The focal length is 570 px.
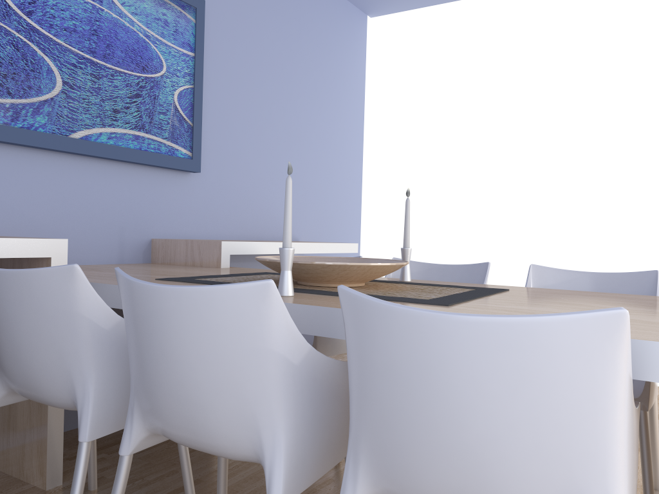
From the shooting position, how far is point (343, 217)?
14.6 ft

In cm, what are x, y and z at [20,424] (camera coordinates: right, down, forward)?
(-107, 62, 198)

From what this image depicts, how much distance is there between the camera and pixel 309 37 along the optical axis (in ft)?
13.0

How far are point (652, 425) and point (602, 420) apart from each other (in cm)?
149

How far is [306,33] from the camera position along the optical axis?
3.92m

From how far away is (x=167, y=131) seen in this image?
2.81 metres

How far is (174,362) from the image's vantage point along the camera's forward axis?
1.12 m

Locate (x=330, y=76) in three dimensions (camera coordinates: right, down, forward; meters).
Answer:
(0.01, -1.26, 4.21)

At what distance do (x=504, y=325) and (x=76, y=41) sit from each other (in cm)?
227

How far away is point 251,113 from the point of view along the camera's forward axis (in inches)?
136

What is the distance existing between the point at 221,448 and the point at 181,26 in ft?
7.68

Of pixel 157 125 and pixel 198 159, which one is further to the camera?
pixel 198 159

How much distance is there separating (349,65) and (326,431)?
3704 mm

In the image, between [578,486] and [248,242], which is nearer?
[578,486]

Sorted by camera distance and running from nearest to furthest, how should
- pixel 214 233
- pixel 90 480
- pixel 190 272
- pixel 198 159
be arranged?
1. pixel 90 480
2. pixel 190 272
3. pixel 198 159
4. pixel 214 233

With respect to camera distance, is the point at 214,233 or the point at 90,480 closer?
the point at 90,480

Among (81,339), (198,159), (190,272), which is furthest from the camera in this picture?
(198,159)

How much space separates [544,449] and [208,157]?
2669 mm

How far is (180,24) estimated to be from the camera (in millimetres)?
2852

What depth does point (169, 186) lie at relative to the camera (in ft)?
9.57

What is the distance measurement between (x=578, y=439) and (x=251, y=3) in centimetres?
326

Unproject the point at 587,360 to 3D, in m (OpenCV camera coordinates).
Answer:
(0.34, 0.15, 0.75)

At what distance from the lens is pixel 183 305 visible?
1082 mm
